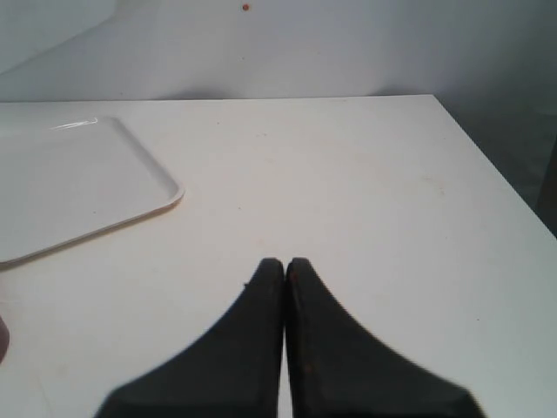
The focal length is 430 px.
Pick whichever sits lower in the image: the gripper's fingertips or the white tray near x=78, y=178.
the gripper's fingertips

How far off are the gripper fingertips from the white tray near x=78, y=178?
about 44 centimeters

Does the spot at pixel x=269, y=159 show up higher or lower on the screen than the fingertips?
higher

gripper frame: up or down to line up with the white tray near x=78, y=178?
down

